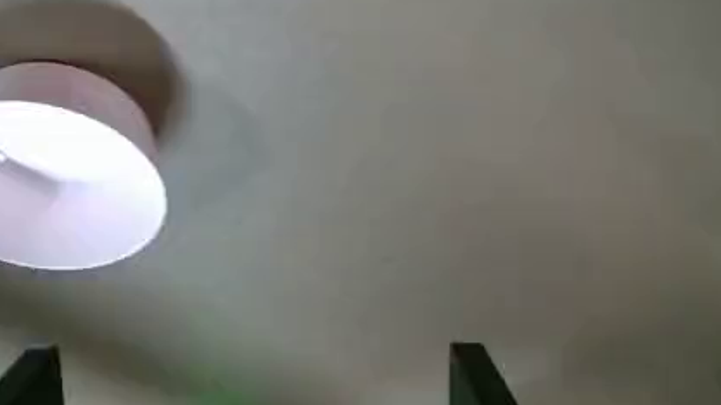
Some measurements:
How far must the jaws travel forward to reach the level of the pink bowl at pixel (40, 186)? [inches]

8.3 in from the fingertips.

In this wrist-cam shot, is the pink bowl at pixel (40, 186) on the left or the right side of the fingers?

Pretty sure it's left.

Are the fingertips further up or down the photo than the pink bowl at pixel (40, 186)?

In the photo, the fingertips appear further down.

